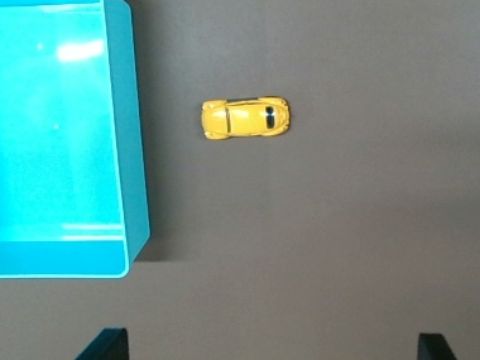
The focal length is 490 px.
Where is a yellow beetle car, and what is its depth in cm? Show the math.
Position in the image: (263, 116)
Opposite edges: (202, 120), (288, 114)
Size in the image = sqrt((288 - 202)^2 + (120 - 114)^2) = 86 px
Real size ≈ 10.3 cm
Distance = focal length * real size / size in the image = 490 * 10.3 / 86 = 58.7 cm
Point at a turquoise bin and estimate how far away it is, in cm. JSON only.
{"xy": [18, 120], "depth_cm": 61.8}
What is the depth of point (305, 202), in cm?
62.7
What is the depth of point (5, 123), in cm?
61.8
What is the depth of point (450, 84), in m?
0.592
